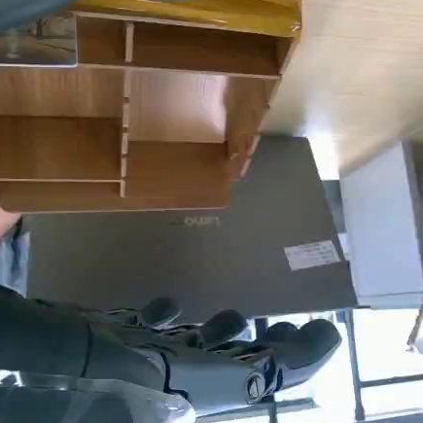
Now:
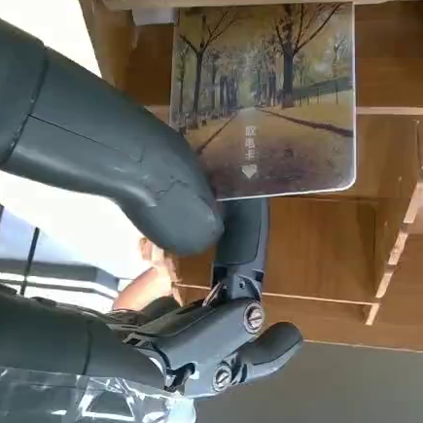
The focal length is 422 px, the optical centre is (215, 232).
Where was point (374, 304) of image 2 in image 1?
[121, 181]
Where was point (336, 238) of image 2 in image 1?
[96, 138]
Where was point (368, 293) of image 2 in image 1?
[116, 174]
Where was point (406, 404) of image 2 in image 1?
[185, 263]
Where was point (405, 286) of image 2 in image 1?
[153, 169]
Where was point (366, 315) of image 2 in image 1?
[119, 190]
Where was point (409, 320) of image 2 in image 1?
[155, 191]
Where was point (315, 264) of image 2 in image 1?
[82, 157]
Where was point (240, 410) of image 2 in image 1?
[62, 288]
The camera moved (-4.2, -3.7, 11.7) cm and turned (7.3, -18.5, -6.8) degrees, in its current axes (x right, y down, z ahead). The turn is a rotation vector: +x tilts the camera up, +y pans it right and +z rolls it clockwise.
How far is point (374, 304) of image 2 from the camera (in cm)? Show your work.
In image 1: (121, 181)
Lens distortion: small
Corrected for the turn = (121, 181) rotated by (-7.3, 18.5, 6.8) degrees = (262, 233)
Parallax in x = 262 − 374 = -112 px
Pixels from centre = 262 − 215 = 47 px
Depth = (focal length × move right − pixels from centre × move ahead) ÷ parallax = (422 × (-4.2) − 47 × 11.7) ÷ (-112) = (-1772.4 − 549.9) ÷ (-112) = -2322.3 ÷ (-112) = 20.7 cm
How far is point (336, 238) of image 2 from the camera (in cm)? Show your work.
In image 1: (96, 138)
Lens distortion: small
Corrected for the turn = (96, 138) rotated by (-7.3, 18.5, 6.8) degrees = (244, 191)
Parallax in x = 244 − 336 = -92 px
Pixels from centre = 244 − 215 = 29 px
Depth = (focal length × move right − pixels from centre × move ahead) ÷ parallax = (422 × (-4.2) − 29 × 11.7) ÷ (-92) = (-1772.4 − 339.3) ÷ (-92) = -2111.7 ÷ (-92) = 23.0 cm
